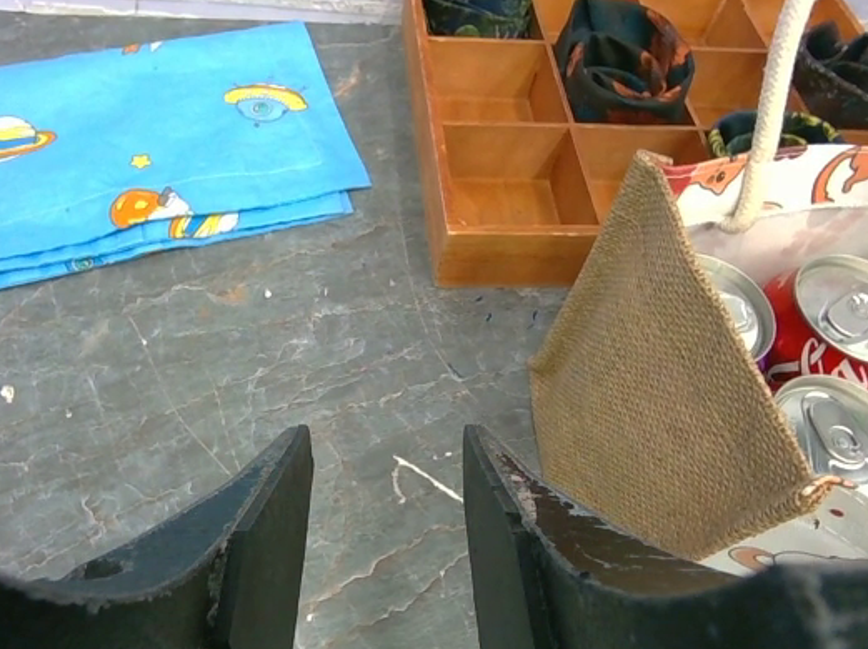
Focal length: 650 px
- Euclidean distance to the red cola can at (845, 312) from fingertips (inches): 8.2
- depth at the bag at (660, 425) (inches): 9.2
- the bag at (660, 425) offset left or right (inches): right by 3.9
